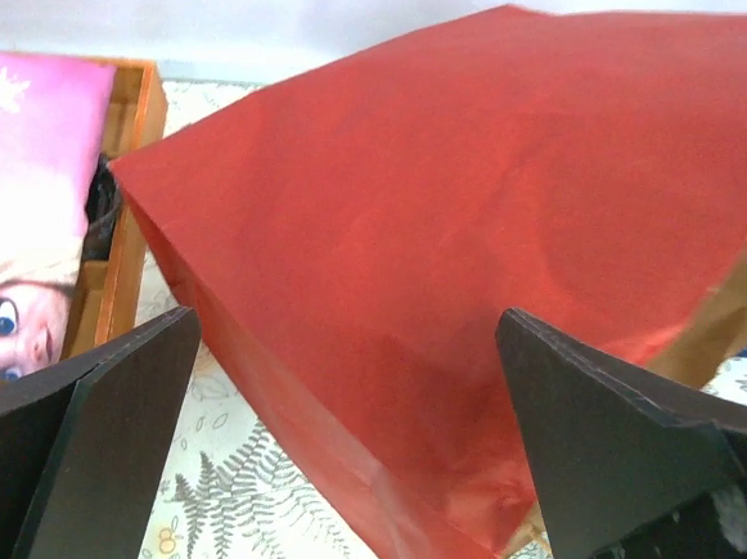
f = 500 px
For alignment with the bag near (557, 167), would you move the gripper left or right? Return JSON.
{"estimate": "right"}
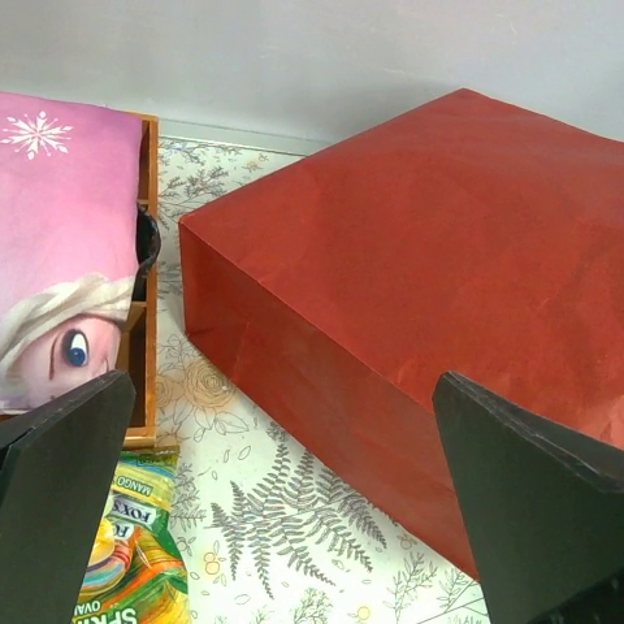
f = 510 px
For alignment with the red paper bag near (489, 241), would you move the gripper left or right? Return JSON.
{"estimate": "right"}
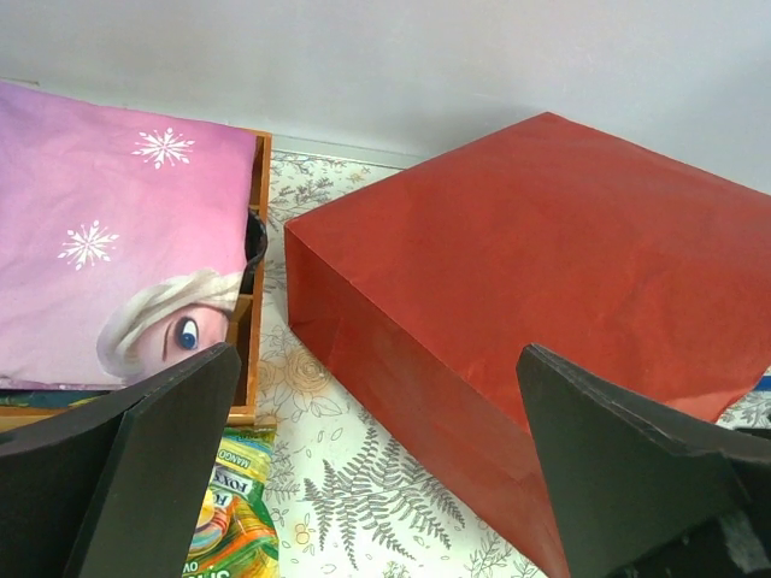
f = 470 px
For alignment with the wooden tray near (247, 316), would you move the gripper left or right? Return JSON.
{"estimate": "left"}
